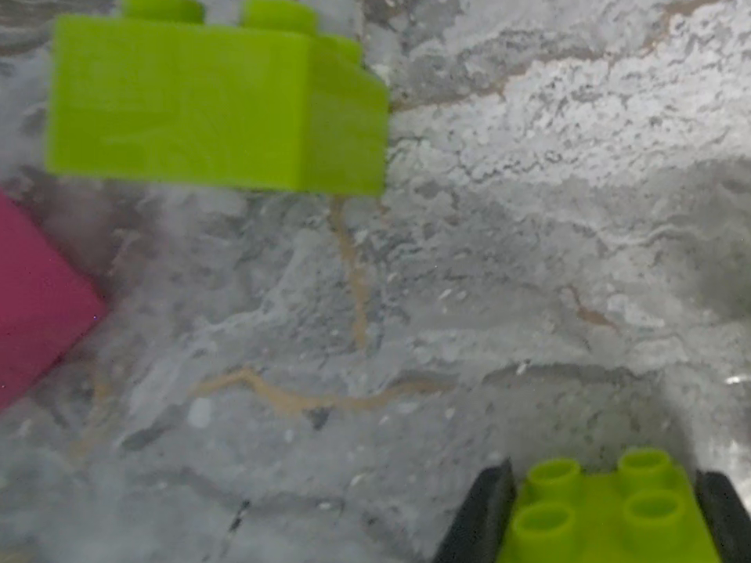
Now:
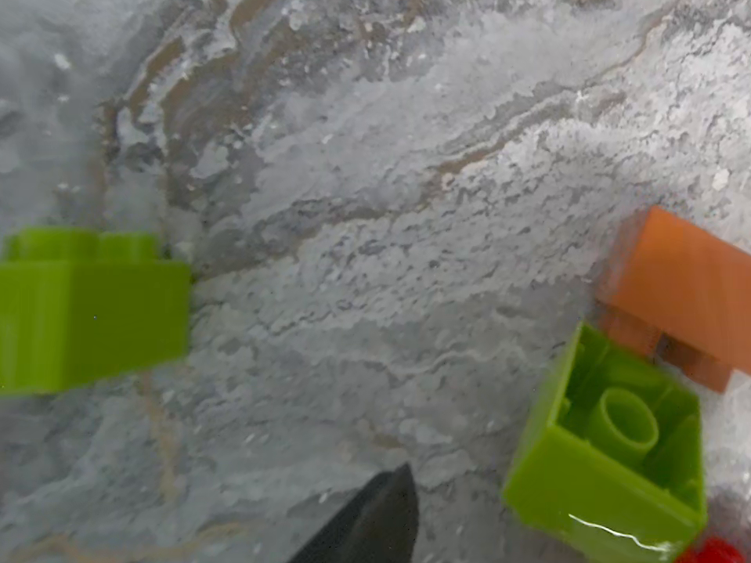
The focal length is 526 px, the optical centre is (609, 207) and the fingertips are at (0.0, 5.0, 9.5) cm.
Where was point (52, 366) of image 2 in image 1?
[289, 159]
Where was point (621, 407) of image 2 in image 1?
out of view
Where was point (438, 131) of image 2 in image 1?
out of view
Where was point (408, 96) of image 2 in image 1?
out of view
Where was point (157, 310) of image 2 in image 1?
[366, 131]
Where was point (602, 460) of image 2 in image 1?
out of view
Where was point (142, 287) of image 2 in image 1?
[356, 99]
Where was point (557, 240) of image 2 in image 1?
out of view
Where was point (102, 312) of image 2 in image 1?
[328, 114]
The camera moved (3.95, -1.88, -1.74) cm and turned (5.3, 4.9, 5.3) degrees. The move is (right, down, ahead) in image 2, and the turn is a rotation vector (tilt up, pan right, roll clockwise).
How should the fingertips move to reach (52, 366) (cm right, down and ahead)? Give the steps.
In image 1: (289, 159)
Lens distortion: small
With the camera's turn undone = (289, 159) rotated by (-5.3, -4.9, -5.3) degrees = (223, 240)
Disparity in x = 223 - 52 = 171 px
Pixels from centre = 223 - 609 = -386 px
Depth = (focal length · move right - pixels from centre · move ahead) / disparity = (526 · 3.95 - (-386) · (-1.74)) / 171 = (2077.7 - 671.64) / 171 = 1406.06 / 171 = 8.2 cm
Right of the camera = (x - centre x) · depth / focal length = (52 - 609) · 8.2 / 526 = -8.7 cm
Down from the camera = (y - centre y) · depth / focal length = (366 - 207) · 8.2 / 526 = 2.5 cm
Offset = (right, down, depth) - fingertips = (-8.7, 2.5, 8.2) - (0.0, 5.0, 9.5) = (-8.7, -2.5, -1.3) cm
Between the fingers? no
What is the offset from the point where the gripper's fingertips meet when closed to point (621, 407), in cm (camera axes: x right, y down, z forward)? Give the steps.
In image 1: out of view, so can't triangulate
Estimated depth ≈ 9.8 cm
Right of the camera ≈ 0.2 cm
Down from the camera ≈ 3.5 cm
Offset = (right, down, depth) - fingertips = (0.2, 3.5, 9.8) - (0.0, 5.0, 9.5) = (0.2, -1.5, 0.3) cm
Between the fingers? maybe
